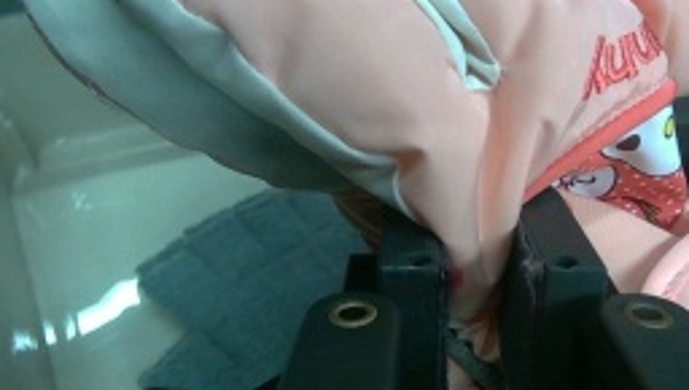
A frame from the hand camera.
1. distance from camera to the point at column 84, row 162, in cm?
28.5 cm.
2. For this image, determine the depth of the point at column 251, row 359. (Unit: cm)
25.1 cm.
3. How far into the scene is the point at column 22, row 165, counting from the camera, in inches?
10.8 in.
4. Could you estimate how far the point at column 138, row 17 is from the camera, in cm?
7.6 cm.
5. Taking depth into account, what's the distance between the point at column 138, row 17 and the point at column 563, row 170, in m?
0.065 m.
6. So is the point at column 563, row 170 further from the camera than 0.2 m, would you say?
No.
